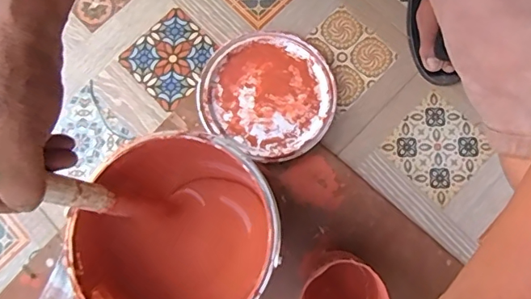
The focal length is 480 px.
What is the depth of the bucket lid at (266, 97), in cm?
62.9
